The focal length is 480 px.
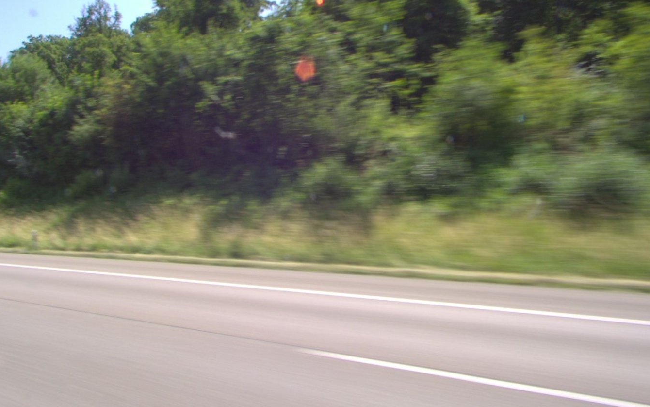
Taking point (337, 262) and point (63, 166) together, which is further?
point (63, 166)

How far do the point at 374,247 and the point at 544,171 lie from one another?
6.19 meters

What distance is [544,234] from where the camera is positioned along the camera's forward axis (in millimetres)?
14746

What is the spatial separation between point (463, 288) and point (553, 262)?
13.8 feet

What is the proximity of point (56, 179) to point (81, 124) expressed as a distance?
4.86 m

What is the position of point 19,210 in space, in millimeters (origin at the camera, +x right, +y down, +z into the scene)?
(-20052, 422, 29229)

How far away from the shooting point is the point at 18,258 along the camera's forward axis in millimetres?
16652

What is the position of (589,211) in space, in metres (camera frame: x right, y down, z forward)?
(7.84, 0.25, 15.26)

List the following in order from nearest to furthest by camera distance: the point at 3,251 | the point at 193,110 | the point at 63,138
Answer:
1. the point at 3,251
2. the point at 193,110
3. the point at 63,138

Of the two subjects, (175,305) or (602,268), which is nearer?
(175,305)

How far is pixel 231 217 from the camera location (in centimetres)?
2065

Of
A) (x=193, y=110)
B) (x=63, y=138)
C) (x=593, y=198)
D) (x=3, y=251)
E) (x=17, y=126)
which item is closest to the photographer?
(x=593, y=198)

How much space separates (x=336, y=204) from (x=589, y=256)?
875 cm

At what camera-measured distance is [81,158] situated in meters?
29.9

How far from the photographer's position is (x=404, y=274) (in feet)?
41.0

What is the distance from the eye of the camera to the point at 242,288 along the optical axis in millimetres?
10182

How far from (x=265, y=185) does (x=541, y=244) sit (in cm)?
1263

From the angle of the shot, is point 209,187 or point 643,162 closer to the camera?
point 643,162

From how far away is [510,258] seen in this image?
13769mm

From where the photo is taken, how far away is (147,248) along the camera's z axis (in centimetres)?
1969

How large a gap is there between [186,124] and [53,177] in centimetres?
1020

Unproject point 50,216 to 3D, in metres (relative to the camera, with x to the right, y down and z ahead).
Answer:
(-16.12, 0.74, 26.37)

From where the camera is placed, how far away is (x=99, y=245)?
69.2ft
